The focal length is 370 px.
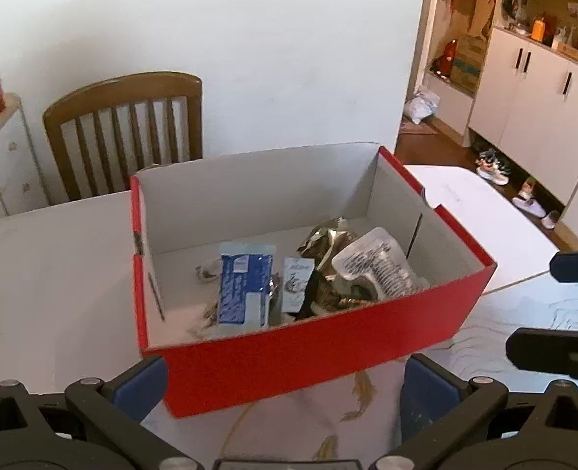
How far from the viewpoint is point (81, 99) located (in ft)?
2.724

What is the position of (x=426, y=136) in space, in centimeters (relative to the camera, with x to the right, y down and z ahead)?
(104.9, -77.5, 264.6)

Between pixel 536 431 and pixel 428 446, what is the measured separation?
0.026 metres

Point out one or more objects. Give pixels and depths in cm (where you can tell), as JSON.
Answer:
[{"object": "small white sachet", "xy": [298, 281], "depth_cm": 34.6}, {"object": "bench", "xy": [19, 276], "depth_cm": 36.8}, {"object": "red box", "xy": [316, 360], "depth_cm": 26.5}, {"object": "blue packet", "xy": [244, 291], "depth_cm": 30.5}, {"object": "wooden chair", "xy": [123, 128], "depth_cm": 98.9}, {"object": "clear pouch", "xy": [372, 264]}]

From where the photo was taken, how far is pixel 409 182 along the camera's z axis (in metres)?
0.373

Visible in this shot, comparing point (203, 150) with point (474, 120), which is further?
point (474, 120)

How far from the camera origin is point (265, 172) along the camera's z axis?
0.395 meters

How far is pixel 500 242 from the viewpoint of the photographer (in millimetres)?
475

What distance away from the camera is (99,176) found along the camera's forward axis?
1007 millimetres

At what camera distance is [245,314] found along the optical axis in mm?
290

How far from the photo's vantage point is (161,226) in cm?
38.7

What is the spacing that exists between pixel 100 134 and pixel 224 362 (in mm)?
959

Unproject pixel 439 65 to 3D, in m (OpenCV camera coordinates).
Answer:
(1.196, -1.382, 2.576)

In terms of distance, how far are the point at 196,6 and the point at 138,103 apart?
324 mm

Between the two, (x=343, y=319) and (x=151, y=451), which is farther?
(x=343, y=319)

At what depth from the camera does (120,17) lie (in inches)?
32.08

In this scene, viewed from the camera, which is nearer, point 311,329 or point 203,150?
point 311,329

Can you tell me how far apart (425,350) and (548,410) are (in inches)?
11.16
